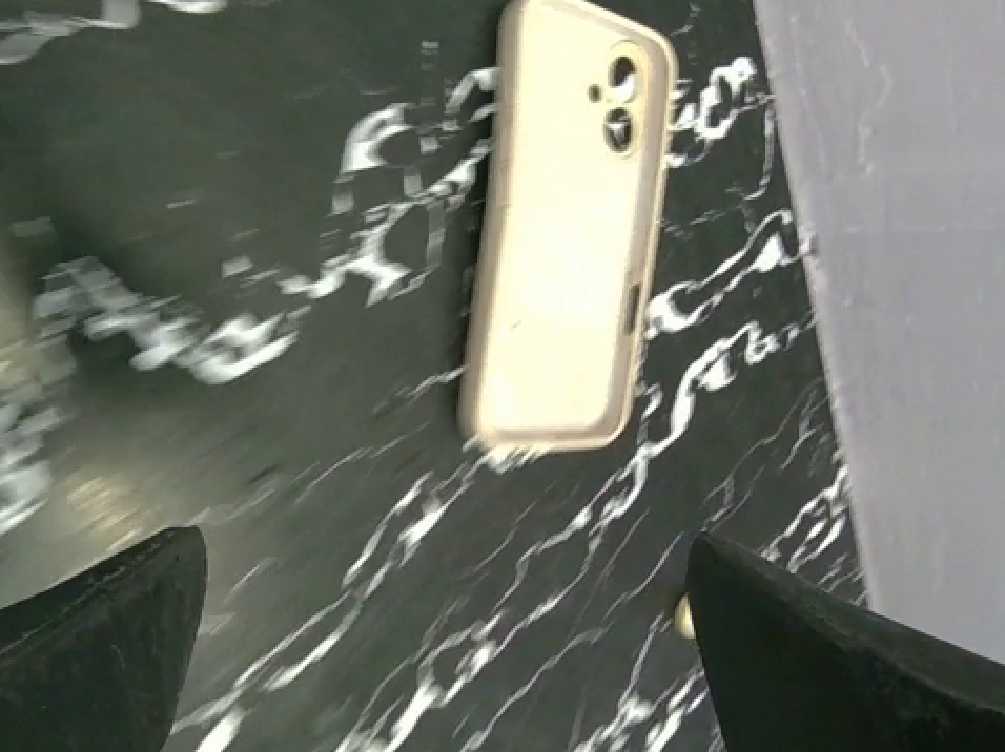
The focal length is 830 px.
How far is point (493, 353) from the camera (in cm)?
28.6
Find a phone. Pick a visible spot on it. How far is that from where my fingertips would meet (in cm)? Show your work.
Where the fingertips would meet: at (445, 554), depth ≈ 14.9 cm
Phone: at (585, 74), depth ≈ 28.5 cm
Ahead = object depth - fingertip depth = 28.5 - 14.9 = 13.6 cm
Right of the fingertips ≈ 4.7 cm
Down from the fingertips ≈ -15.0 cm
Straight-line distance = √(ahead² + right² + down²) = √(13.6² + 4.7² + (-15.0)²) = 20.8 cm
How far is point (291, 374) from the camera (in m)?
0.247
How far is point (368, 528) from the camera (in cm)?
27.5
